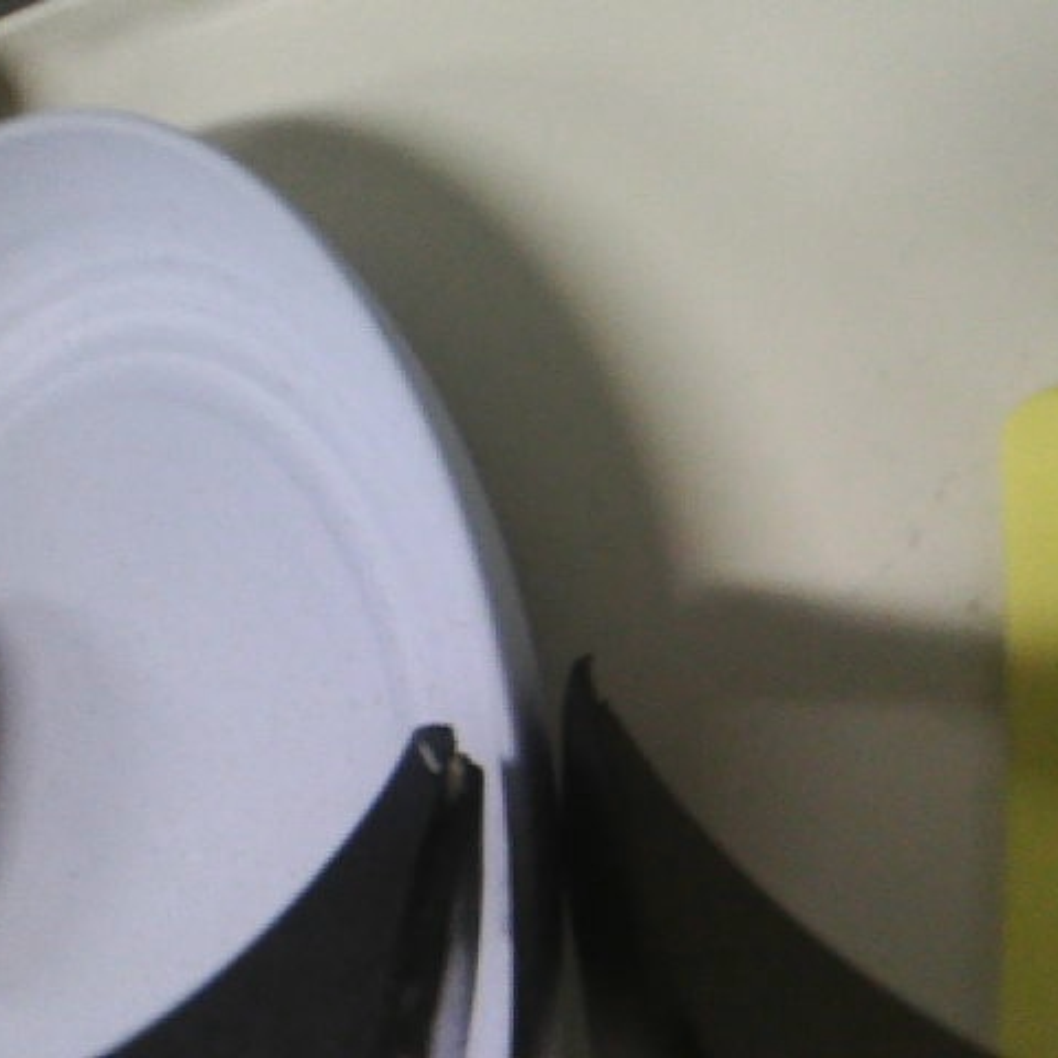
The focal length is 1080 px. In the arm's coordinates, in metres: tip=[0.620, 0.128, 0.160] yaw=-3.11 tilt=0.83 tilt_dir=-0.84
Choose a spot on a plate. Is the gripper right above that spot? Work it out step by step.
Plate: at (137, 490)
Where the gripper would land: (523, 801)
Error right in the picture ≈ -0.085 m
Error up in the picture ≈ 0.051 m
Picture right, in the arm's axes = (cos(yaw), sin(yaw)) = (cos(-3.11), sin(-3.11)) = (-1.000, -0.032)
Picture up, in the arm's axes = (-sin(yaw), cos(yaw)) = (0.032, -1.000)
Move = error right × picture right + error up × picture up = -0.085 × (-1.000, -0.032) + 0.051 × (0.032, -1.000) = (0.087, -0.048) m
Goal = tip + move = (0.620, 0.128) + (0.087, -0.048) = (0.707, 0.080) m
Distance to move = √(0.087² + (-0.048)²) = 0.099 m
Lined up (within 0.02 m)? 0.099 ≥ 0.02, so no
